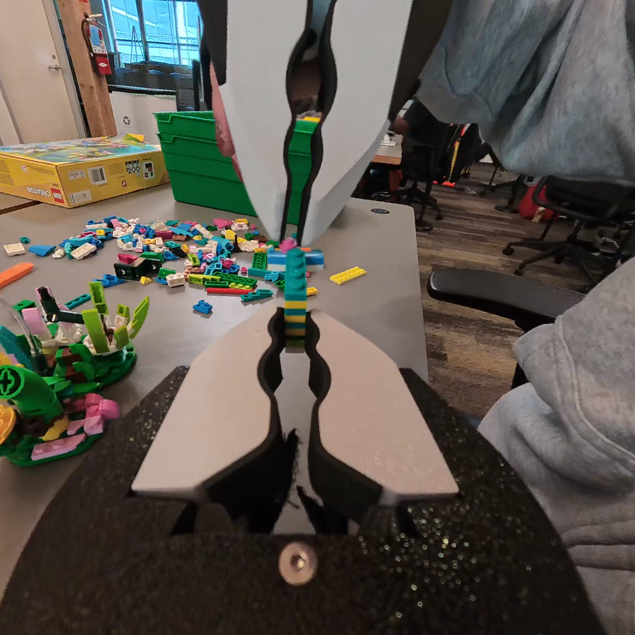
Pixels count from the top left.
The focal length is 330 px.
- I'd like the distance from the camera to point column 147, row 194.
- Approx. 59.1 cm.
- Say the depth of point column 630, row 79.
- Approx. 21.9 cm.
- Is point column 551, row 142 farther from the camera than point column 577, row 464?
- Yes.
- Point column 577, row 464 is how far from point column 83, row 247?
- Approx. 46.4 cm.
